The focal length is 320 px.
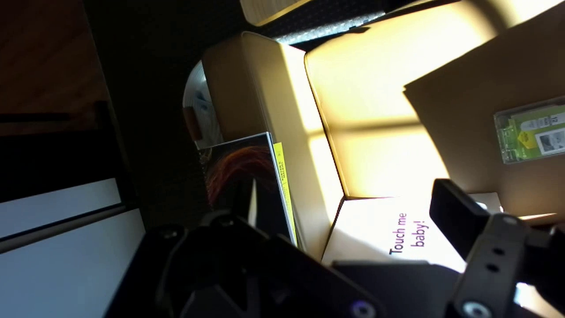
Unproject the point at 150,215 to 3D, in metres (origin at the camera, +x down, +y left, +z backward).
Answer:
(0.312, 0.757, -1.827)

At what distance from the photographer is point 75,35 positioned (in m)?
1.961

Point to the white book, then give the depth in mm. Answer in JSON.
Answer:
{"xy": [375, 225], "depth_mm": 643}

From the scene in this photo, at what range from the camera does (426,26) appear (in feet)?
2.033

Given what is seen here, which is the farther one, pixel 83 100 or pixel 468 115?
pixel 83 100

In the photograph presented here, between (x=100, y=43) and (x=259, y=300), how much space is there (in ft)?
6.851

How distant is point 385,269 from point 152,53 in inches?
70.71

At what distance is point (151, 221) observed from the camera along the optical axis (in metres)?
1.831

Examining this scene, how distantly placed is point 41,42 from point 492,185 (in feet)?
8.580

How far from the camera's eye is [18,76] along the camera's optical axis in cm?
228.1

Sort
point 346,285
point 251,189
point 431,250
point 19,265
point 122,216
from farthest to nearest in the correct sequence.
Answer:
point 122,216 > point 19,265 > point 431,250 > point 251,189 > point 346,285

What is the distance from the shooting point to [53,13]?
2.021 metres

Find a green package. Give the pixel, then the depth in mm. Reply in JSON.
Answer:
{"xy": [534, 130], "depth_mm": 553}

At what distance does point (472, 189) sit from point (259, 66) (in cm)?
47.0

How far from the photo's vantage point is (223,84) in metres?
0.571

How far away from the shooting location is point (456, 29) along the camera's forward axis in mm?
594

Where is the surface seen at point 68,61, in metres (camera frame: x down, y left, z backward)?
(-0.616, 1.353, -2.027)

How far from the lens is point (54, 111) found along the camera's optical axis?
2.150 meters

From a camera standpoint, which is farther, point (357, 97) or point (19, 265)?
point (19, 265)
